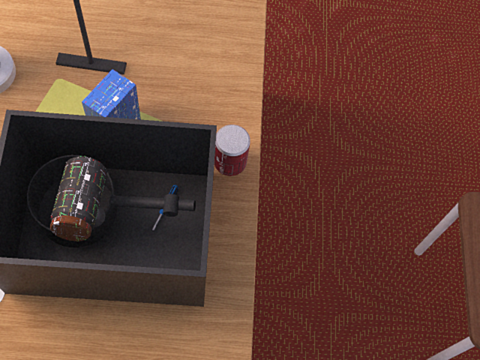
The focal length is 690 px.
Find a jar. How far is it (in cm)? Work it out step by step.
Pixel: (78, 199)
Endpoints: (68, 239), (88, 157)
Size in pixels = sqrt((88 - 68)**2 + (239 - 157)**2) = 84 px
Physical size ~ 15.7 cm
Depth = focal length * physical size / size in pixels = 690 * 15.7 / 84 = 129.0 cm
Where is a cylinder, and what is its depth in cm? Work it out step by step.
Pixel: (171, 205)
Endpoints: (170, 216), (171, 194)
Size in pixels = sqrt((171 - 170)**2 + (216 - 194)**2) = 22 px
Physical size ~ 4.2 cm
Depth = focal length * physical size / size in pixels = 690 * 4.2 / 22 = 131.7 cm
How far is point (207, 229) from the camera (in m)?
1.243
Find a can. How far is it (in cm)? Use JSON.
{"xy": [232, 150], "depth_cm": 143.4}
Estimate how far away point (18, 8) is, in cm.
167.5
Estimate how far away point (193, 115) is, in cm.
158.6
